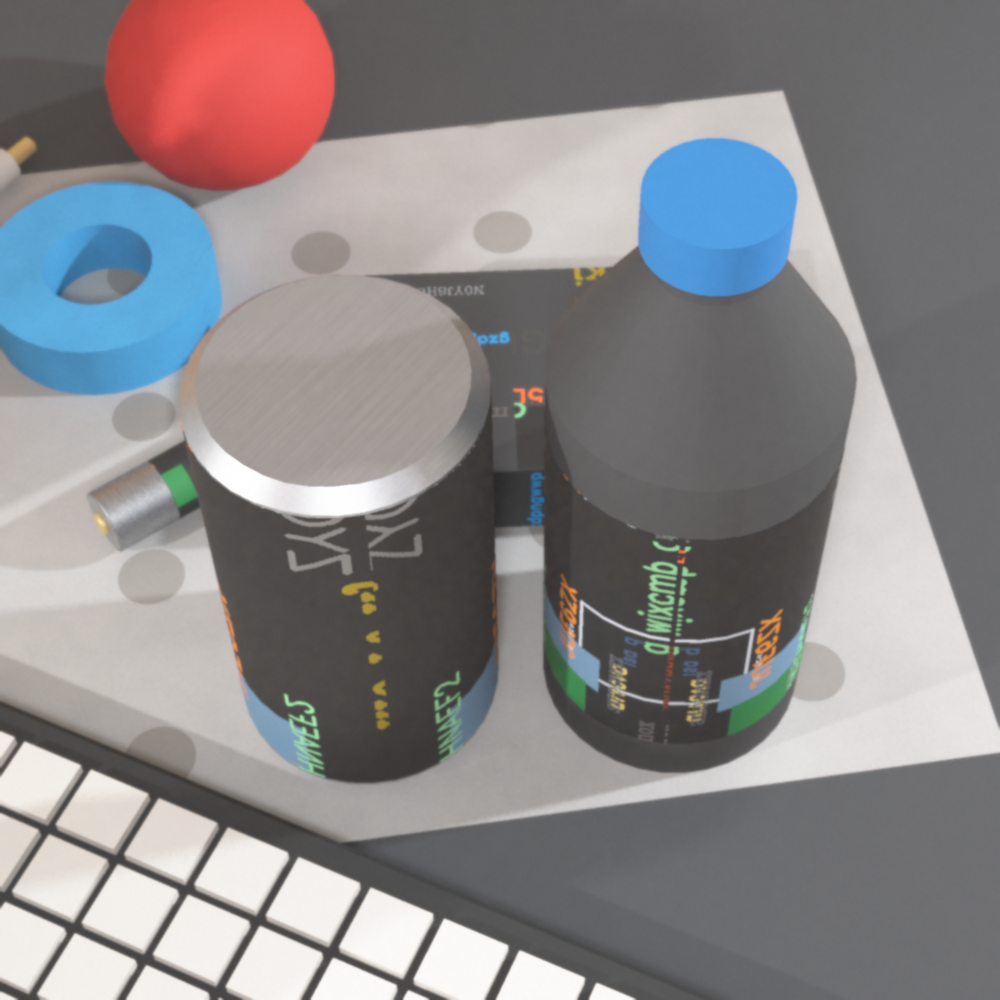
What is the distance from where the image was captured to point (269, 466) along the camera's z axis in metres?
0.400

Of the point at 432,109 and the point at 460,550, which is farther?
the point at 432,109

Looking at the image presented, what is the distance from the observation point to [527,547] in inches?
21.13

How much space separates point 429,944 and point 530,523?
130 mm

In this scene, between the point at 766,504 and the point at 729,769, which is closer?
the point at 766,504

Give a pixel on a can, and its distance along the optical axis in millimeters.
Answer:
[350, 520], 400 millimeters

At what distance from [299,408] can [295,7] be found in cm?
22.0

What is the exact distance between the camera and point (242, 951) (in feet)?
1.487

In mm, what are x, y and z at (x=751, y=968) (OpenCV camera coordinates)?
(59, 110, 465)

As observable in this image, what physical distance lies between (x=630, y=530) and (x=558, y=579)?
0.150 feet

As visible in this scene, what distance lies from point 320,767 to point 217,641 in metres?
0.054

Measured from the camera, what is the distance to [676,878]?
0.478 m

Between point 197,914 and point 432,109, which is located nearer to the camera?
point 197,914

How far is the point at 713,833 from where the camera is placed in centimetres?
48.5

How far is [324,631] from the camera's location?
0.433 m

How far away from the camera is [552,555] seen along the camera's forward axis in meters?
0.457

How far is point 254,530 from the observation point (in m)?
0.409

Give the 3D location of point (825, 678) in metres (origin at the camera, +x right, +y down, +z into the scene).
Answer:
(0.084, 0.046, 0.511)
